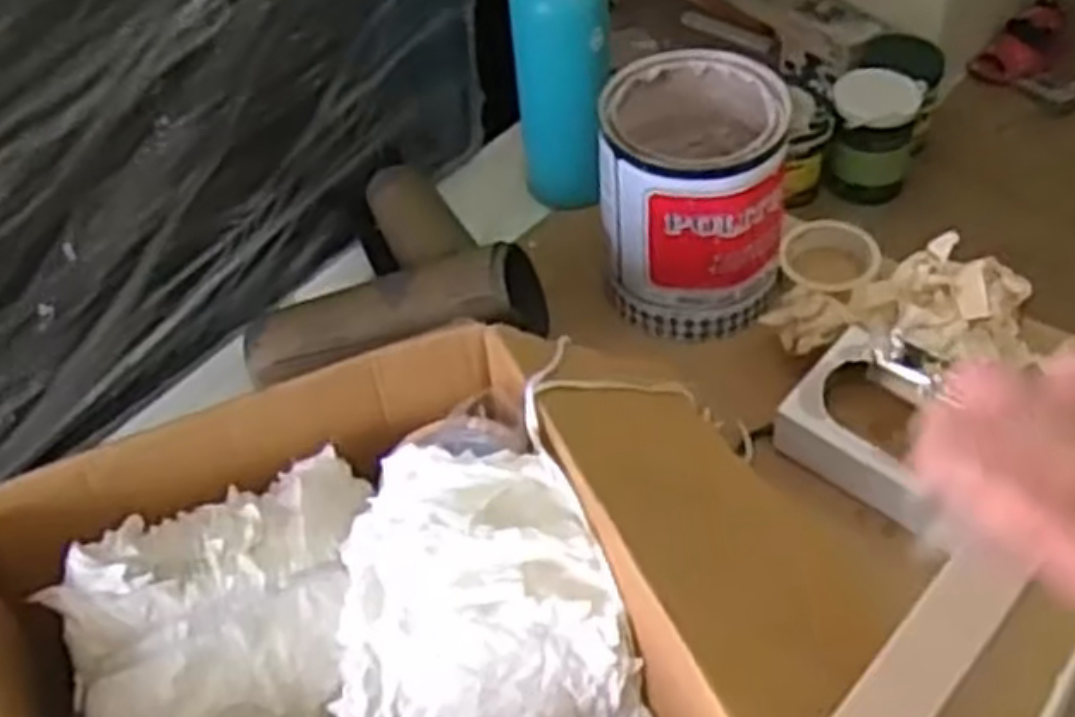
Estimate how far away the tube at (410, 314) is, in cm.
97.5
